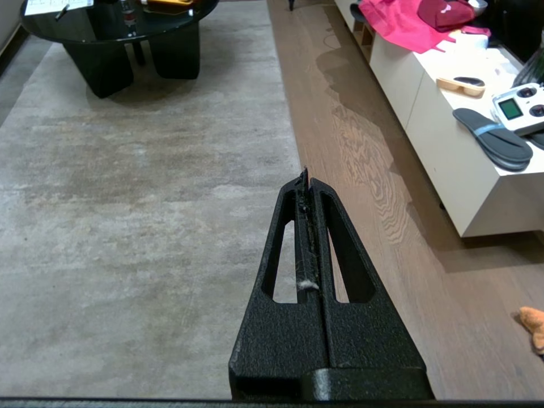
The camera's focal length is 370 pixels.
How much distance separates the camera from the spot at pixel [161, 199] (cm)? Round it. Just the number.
149

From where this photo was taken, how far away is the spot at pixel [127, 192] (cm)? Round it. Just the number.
152

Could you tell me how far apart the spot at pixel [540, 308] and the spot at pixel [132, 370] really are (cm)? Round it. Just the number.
129

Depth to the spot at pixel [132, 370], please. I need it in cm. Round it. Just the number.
106

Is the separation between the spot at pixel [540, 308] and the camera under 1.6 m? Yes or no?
yes

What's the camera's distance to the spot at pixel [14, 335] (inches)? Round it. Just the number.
44

